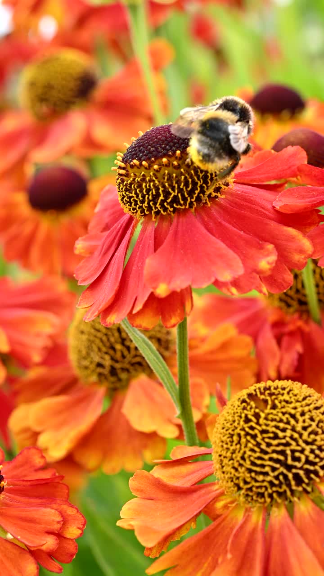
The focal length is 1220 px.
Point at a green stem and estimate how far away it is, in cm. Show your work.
Pixel: (184, 384)
Edge pixels: (180, 322), (190, 444)
Apparent size = sqrt((190 - 180)^2 + (444 - 322)^2) = 122 px
Real size: about 2.1 cm
Distance = focal length * real size / apparent size = 1220 * 2.1 / 122 = 21.0 cm
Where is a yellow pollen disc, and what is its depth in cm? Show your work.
Pixel: (163, 176)
Edge pixels: (118, 166), (225, 189)
Apparent size = sqrt((225 - 118)^2 + (189 - 166)^2) = 109 px
Real size: about 1.9 cm
Distance = focal length * real size / apparent size = 1220 * 1.9 / 109 = 21.3 cm
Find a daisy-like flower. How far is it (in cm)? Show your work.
Pixel: (119, 394)
Edge pixels: (10, 427), (250, 351)
Apparent size = sqrt((250 - 10)^2 + (427 - 351)^2) = 252 px
Real size: about 5.4 cm
Distance = focal length * real size / apparent size = 1220 * 5.4 / 252 = 26.1 cm
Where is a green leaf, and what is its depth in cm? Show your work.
Pixel: (154, 360)
Edge pixels: (125, 318), (179, 409)
Apparent size = sqrt((179 - 125)^2 + (409 - 318)^2) = 106 px
Real size: about 1.8 cm
Distance = focal length * real size / apparent size = 1220 * 1.8 / 106 = 20.7 cm
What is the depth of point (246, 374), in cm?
24.2
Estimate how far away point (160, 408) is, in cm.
24.9
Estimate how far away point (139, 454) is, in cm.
24.9
